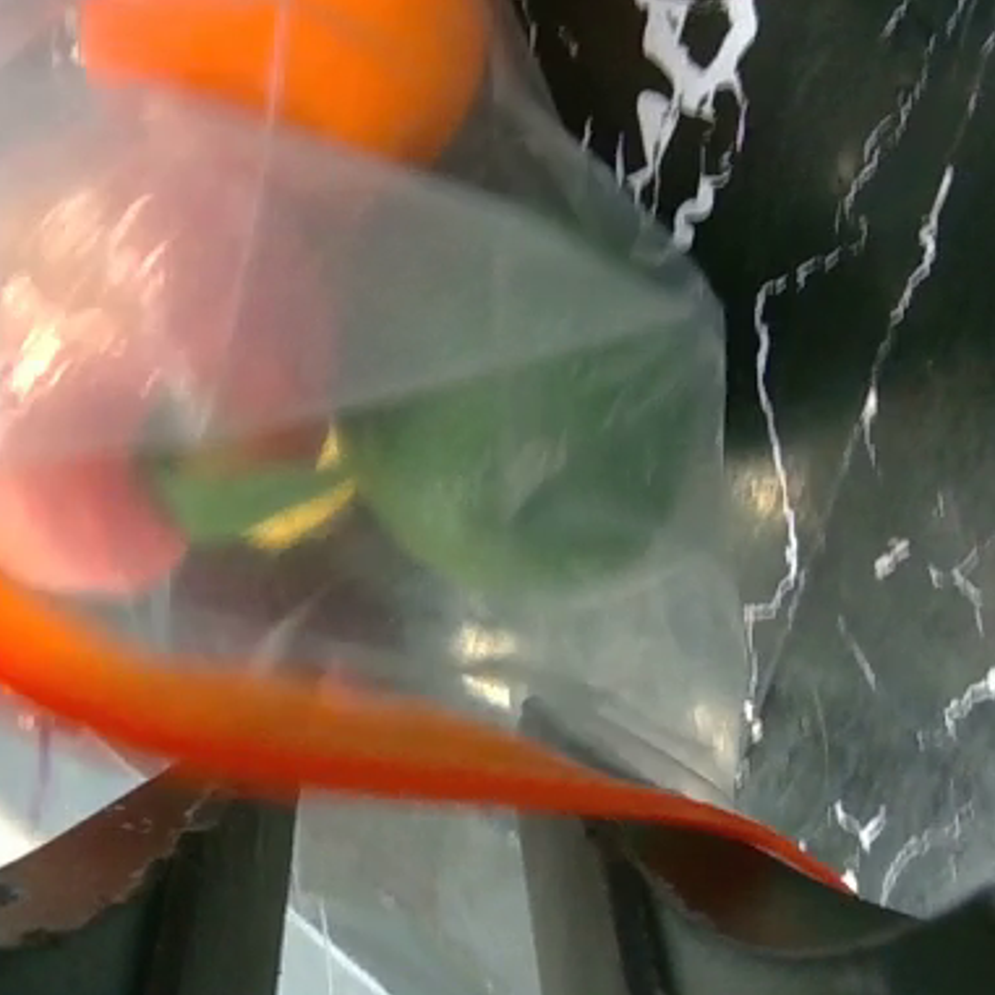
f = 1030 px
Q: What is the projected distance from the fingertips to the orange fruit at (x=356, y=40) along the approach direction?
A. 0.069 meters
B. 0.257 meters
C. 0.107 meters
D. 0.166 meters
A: C
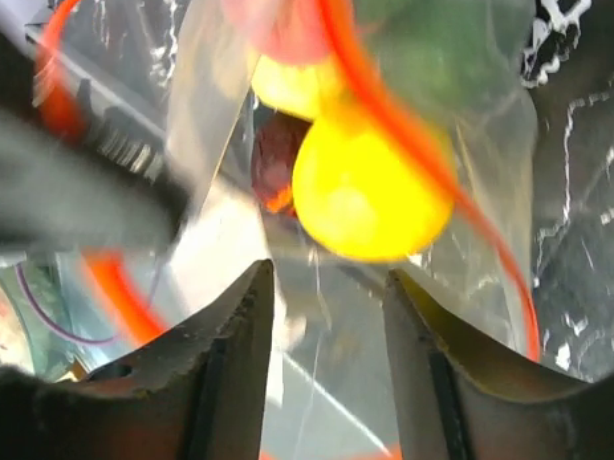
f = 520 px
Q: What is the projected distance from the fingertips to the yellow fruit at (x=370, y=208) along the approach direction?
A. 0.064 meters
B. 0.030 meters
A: A
